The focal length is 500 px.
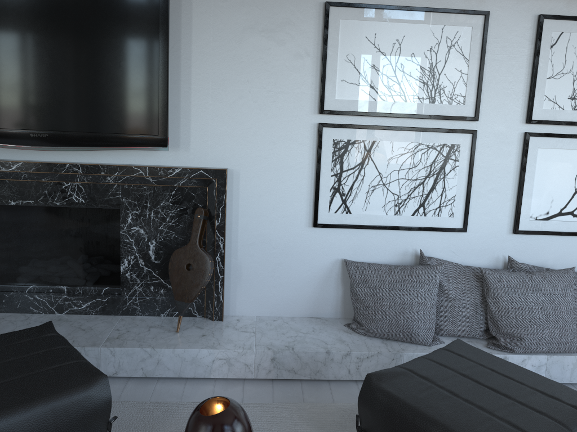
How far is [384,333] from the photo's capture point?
236 centimetres

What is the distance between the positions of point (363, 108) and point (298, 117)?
0.32 meters

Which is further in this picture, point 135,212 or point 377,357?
point 135,212

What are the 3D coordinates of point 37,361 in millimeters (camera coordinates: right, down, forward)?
(-797, 528, 1586)

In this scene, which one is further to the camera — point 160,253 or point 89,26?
point 160,253

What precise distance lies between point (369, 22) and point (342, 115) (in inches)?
17.7

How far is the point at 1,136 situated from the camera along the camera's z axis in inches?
89.0

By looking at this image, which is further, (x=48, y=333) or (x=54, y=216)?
(x=54, y=216)

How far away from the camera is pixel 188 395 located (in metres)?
2.11

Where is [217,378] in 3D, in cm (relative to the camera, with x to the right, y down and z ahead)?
(-32, 83, 225)

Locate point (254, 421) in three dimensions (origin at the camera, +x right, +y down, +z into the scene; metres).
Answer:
(-0.13, 0.88, 1.95)

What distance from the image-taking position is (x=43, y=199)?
2.40m

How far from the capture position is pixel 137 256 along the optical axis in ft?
8.11

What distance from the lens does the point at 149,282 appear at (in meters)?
2.50

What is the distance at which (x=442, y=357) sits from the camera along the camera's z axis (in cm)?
174

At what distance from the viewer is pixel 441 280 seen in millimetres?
2446

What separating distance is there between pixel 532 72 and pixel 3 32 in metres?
2.47

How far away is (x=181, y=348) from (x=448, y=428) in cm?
123

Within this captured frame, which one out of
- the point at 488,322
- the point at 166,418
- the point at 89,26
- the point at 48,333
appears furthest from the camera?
the point at 488,322

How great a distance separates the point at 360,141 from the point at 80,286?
1.59 m

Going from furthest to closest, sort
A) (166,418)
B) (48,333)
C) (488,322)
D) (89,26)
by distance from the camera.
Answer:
(488,322)
(89,26)
(166,418)
(48,333)

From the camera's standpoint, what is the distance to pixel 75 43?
7.27 feet

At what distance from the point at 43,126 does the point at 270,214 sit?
1.13 m
